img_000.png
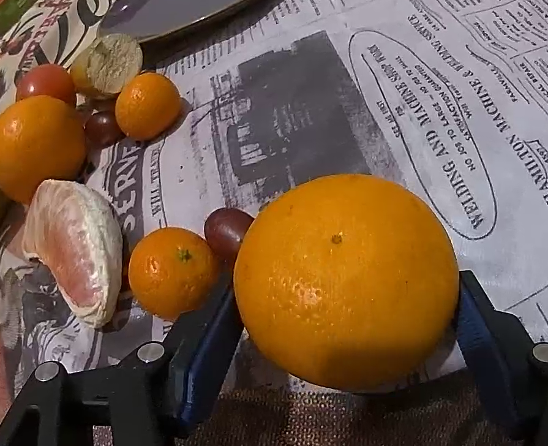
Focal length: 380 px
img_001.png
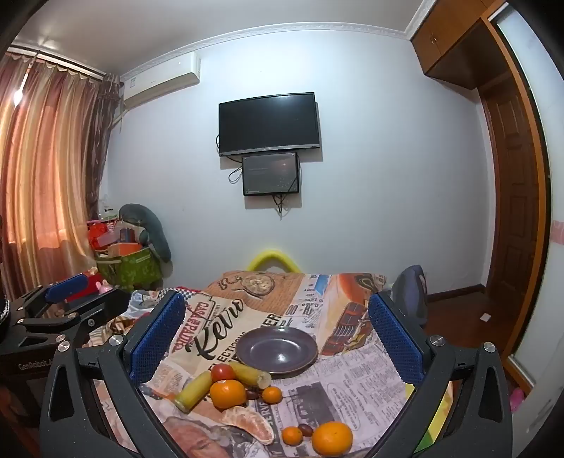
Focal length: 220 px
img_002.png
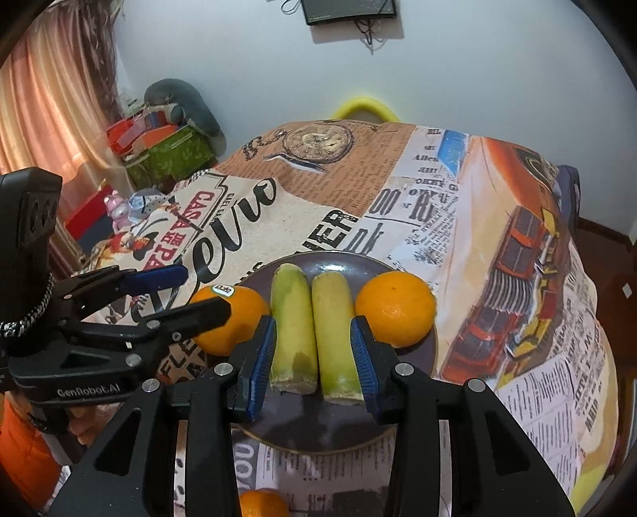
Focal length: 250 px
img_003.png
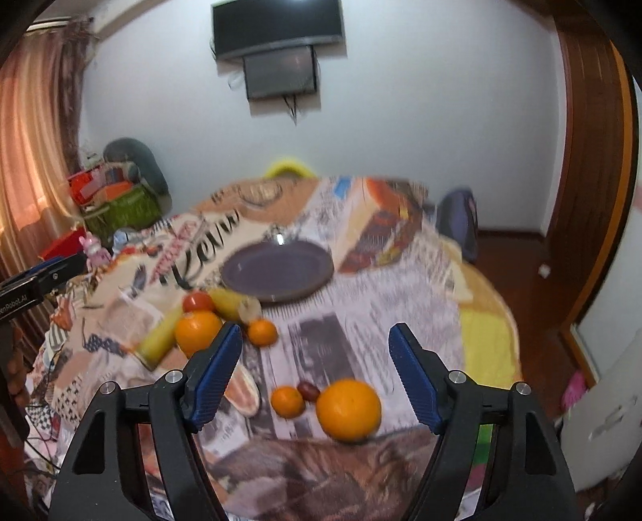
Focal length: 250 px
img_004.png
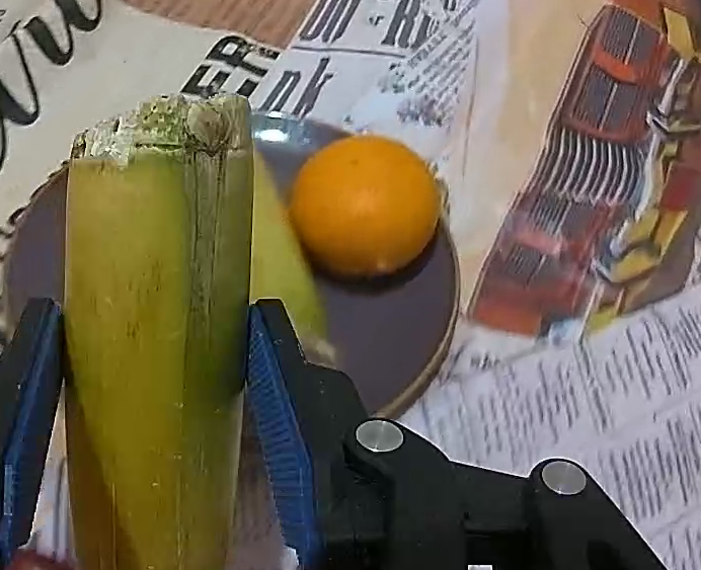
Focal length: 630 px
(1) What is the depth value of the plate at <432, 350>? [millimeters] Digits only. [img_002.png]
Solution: 169
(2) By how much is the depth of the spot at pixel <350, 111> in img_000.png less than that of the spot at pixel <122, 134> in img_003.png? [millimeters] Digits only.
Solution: 1079
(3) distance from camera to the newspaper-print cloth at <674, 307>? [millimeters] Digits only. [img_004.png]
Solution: 269
